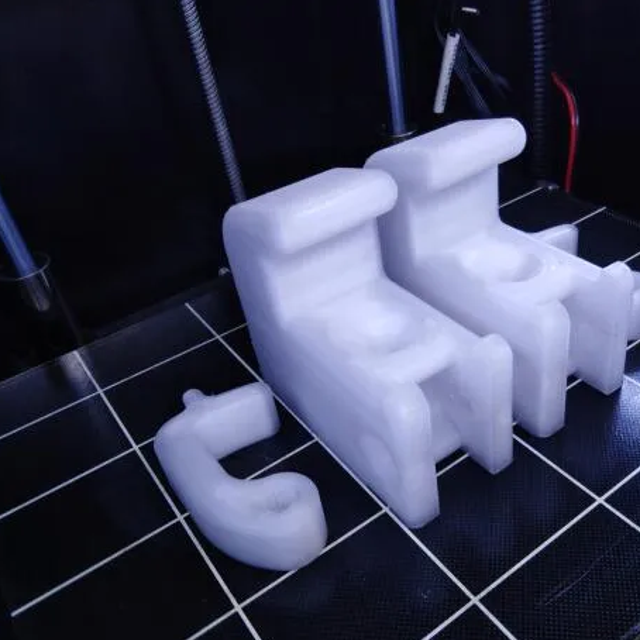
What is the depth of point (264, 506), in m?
0.17
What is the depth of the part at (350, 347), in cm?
18.5
